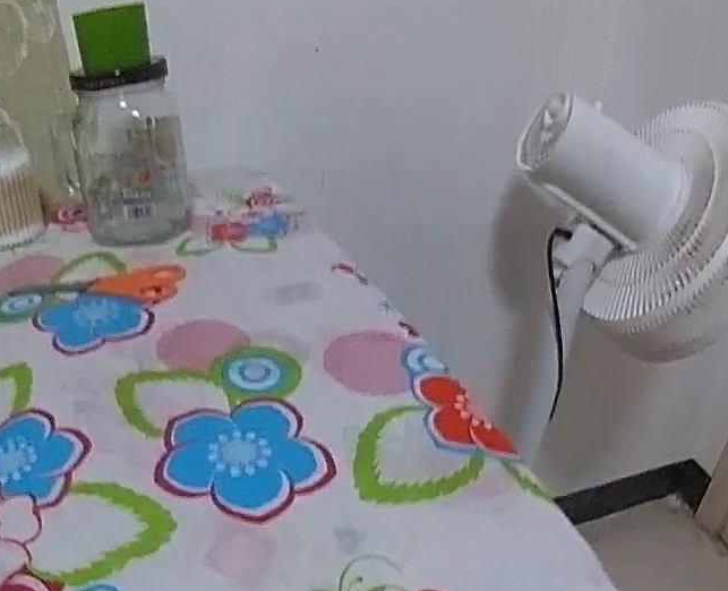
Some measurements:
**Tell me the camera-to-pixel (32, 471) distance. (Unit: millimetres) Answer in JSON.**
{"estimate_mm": 292}

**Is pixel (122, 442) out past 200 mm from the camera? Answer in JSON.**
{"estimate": true}

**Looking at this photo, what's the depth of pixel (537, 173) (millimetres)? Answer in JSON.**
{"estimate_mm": 651}

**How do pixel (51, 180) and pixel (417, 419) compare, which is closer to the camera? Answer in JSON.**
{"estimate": "pixel (417, 419)"}

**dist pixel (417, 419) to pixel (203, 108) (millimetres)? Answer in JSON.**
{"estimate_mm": 419}

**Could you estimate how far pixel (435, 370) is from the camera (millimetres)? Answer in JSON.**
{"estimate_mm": 379}

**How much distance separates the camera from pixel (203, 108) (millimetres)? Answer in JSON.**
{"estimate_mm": 636}

